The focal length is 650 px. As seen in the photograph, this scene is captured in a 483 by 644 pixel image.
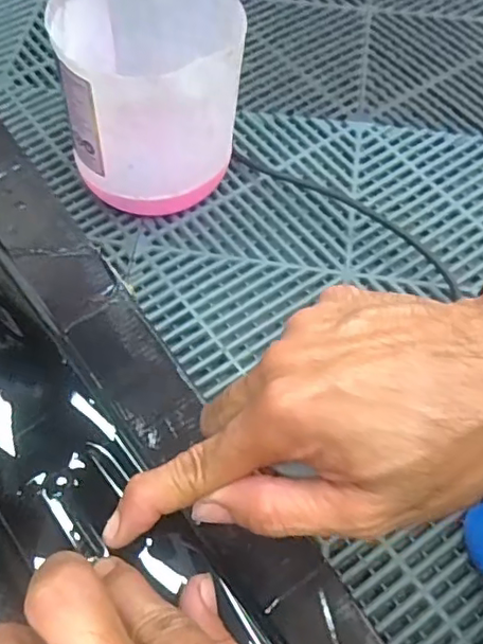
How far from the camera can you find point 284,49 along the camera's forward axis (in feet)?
2.529

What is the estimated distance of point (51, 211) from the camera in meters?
0.432

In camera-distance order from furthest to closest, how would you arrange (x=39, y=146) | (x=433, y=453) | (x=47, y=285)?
(x=39, y=146) → (x=47, y=285) → (x=433, y=453)

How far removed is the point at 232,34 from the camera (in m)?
0.587

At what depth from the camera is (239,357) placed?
550mm

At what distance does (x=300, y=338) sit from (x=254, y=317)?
32.9 centimetres

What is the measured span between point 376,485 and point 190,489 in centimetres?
6.9

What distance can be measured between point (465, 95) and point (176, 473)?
0.640 metres

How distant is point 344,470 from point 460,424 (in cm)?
4.1

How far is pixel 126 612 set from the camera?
211 millimetres

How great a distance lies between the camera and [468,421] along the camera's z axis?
0.218 meters

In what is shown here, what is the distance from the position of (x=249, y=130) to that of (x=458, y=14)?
1.071 ft

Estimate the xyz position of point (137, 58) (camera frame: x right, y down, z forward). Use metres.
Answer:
(-0.101, -0.249, 0.628)

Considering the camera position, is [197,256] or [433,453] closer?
[433,453]

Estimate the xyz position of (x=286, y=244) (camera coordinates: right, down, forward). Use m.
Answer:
(0.041, -0.072, 0.620)

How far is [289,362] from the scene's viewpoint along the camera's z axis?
0.238m

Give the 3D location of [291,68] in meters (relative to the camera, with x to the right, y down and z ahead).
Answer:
(0.054, -0.281, 0.747)

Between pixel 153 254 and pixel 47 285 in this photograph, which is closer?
pixel 47 285

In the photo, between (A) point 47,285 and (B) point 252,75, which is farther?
(B) point 252,75

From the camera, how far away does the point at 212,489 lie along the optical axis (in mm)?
239

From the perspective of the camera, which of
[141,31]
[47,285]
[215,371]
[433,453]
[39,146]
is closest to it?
[433,453]

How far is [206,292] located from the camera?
1.919ft

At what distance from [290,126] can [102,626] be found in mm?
615
